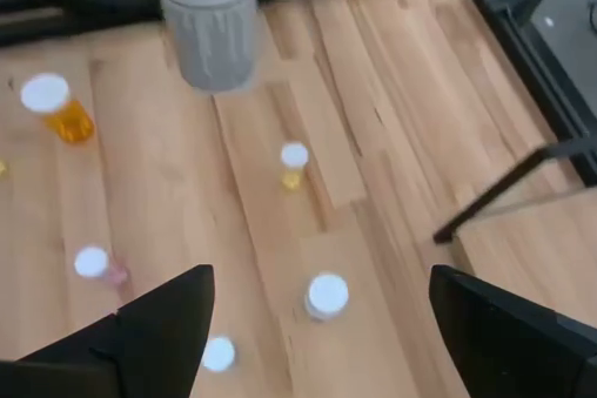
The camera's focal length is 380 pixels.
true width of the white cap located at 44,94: 2 inches
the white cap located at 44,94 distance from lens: 15 inches
